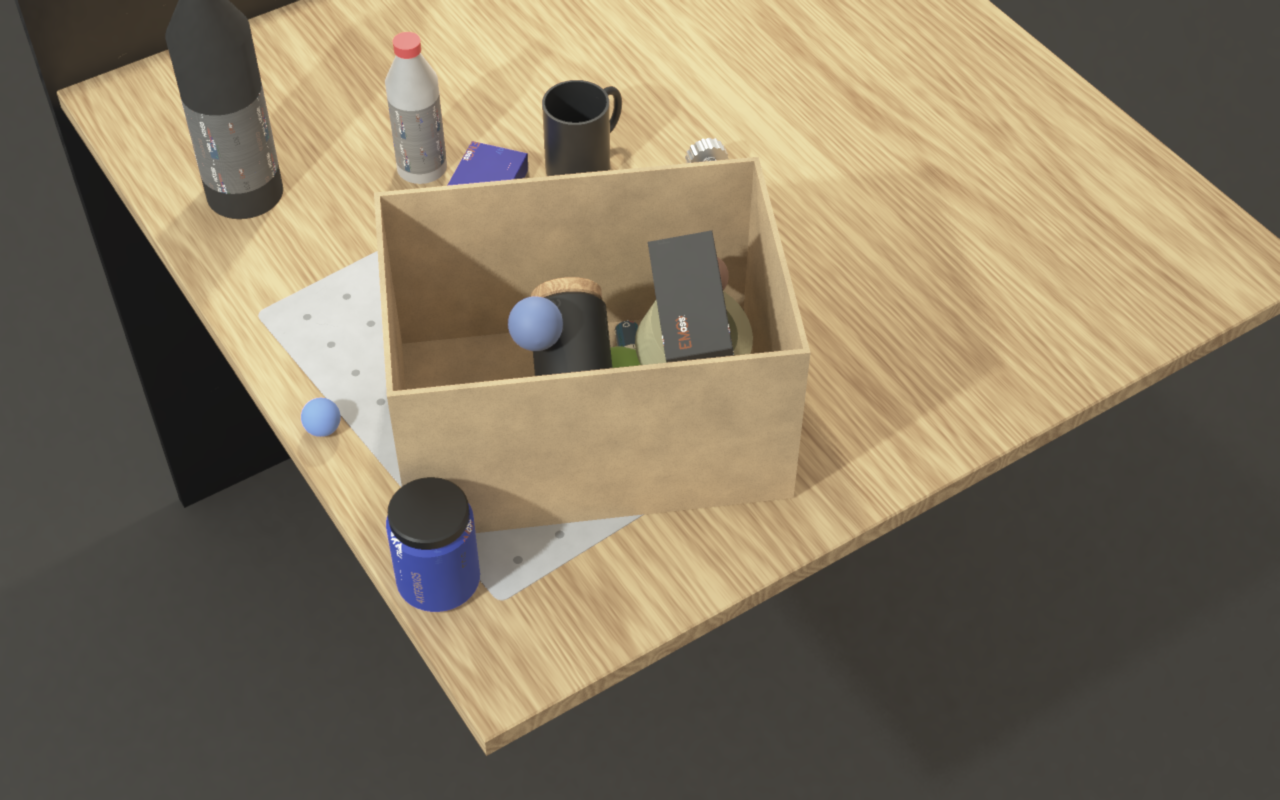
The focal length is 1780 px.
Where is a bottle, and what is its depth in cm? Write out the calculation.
Pixel: (415, 113)
Edge pixels: (389, 111), (440, 104)
Size in pixels = √((440 − 389)² + (111 − 104)²) = 51 px
Actual size ≈ 5.6 cm
Distance = focal length × actual size / size in pixels = 1780 × 5.6 / 51 = 195.5 cm
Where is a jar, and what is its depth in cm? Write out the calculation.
Pixel: (433, 544)
Edge pixels: (421, 478), (445, 610)
Size in pixels = √((445 − 421)² + (610 − 478)²) = 134 px
Actual size ≈ 13.2 cm
Distance = focal length × actual size / size in pixels = 1780 × 13.2 / 134 = 175.3 cm
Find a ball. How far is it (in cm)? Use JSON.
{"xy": [320, 417], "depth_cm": 179.4}
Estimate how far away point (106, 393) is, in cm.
296.2
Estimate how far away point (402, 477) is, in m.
1.661
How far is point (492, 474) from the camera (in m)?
1.677
